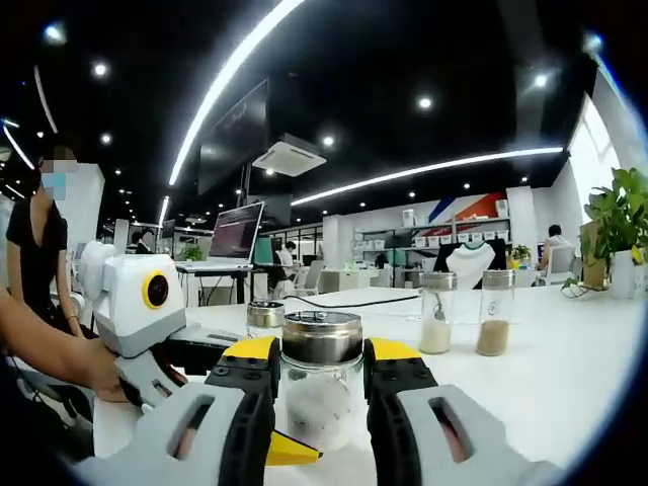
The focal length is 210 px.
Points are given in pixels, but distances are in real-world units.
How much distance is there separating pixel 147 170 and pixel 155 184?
2.326 ft

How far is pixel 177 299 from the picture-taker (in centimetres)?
13.3

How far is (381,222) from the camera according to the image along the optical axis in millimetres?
5523

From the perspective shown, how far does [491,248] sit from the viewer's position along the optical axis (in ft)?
2.767

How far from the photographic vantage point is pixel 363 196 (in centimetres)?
551.3

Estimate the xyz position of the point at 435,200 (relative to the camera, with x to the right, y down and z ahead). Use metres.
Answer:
(2.862, -1.068, 4.801)

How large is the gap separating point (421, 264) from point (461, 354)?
4979 millimetres

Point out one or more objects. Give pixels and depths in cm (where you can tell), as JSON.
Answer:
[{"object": "laptop", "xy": [238, 233], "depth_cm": 78.8}, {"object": "seasoning bottle", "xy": [320, 405], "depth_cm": 8.5}, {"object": "white table", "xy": [567, 385]}, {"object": "standing person", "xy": [35, 243]}]

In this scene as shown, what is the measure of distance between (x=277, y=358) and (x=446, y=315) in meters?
0.248

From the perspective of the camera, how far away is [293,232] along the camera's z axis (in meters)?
6.026

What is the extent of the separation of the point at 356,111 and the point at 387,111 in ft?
1.398

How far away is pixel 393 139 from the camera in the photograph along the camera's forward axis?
10.107ft

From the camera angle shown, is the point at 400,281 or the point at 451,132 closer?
the point at 451,132

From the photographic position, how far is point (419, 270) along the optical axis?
436.9 cm

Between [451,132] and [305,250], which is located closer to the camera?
[451,132]

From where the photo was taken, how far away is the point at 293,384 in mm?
92

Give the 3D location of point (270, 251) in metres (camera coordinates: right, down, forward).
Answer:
(-0.482, 0.078, 1.948)

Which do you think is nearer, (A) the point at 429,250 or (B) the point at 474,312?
(B) the point at 474,312
